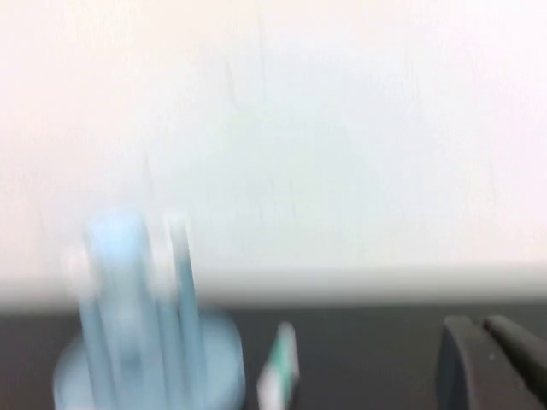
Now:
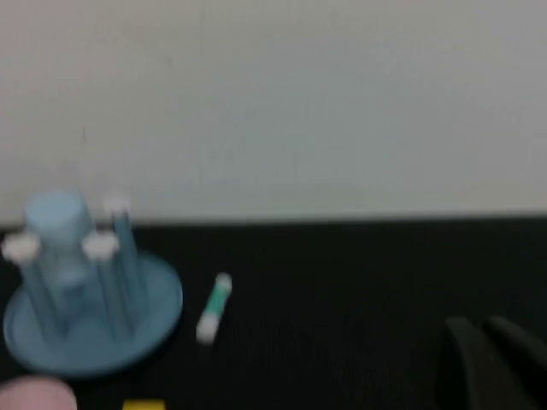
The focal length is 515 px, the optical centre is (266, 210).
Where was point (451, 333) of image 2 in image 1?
on the gripper
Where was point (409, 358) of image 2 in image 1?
hidden
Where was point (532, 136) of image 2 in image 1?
out of view
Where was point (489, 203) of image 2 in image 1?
out of view
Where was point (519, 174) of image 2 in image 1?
out of view
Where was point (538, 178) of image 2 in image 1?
out of view
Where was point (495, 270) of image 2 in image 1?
out of view
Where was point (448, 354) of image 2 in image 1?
on the gripper
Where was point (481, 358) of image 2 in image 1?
on the gripper
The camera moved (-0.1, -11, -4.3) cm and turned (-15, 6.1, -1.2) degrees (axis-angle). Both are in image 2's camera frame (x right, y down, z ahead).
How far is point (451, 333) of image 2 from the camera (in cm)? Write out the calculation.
In image 1: it moves with the camera, so can't triangulate
Depth ≈ 10.7 cm
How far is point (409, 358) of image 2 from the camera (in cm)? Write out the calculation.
In image 1: hidden, so can't triangulate
Depth ≈ 49.8 cm
